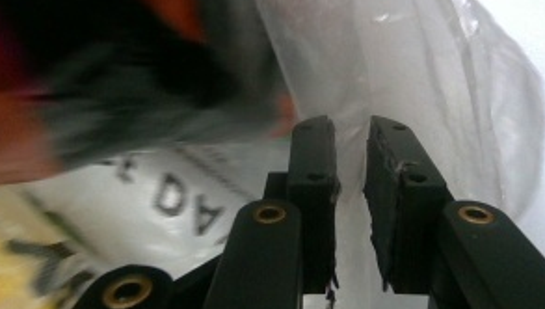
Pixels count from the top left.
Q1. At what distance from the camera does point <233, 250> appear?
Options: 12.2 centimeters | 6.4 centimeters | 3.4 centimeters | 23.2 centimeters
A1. 6.4 centimeters

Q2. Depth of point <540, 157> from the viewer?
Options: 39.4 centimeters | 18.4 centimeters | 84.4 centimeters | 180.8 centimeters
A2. 18.4 centimeters

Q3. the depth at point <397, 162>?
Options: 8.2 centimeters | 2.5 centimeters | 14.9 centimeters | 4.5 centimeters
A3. 8.2 centimeters

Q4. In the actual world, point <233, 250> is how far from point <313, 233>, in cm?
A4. 2.1 centimeters.

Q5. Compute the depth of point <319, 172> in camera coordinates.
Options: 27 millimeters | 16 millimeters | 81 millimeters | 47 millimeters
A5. 81 millimeters

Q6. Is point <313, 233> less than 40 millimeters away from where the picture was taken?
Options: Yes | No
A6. No

